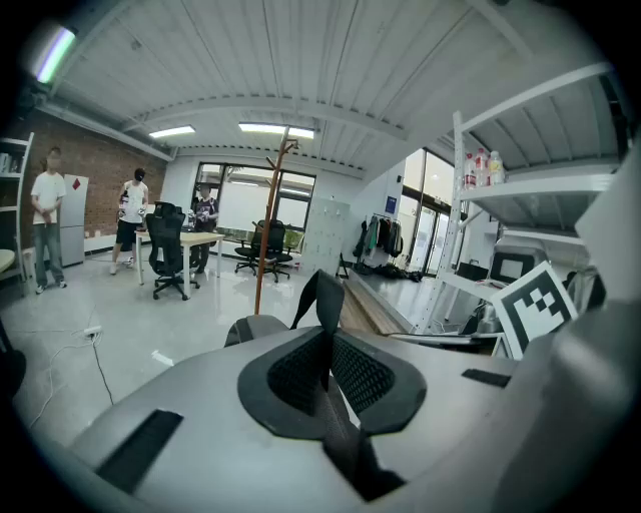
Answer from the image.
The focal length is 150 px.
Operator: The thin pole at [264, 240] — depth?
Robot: 89.6 centimeters
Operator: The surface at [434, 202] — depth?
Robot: 425.9 centimeters
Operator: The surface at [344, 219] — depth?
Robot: 339.6 centimeters
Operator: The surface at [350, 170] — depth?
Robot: 354.2 centimeters
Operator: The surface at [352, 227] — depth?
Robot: 386.8 centimeters
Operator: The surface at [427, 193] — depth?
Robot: 417.3 centimeters
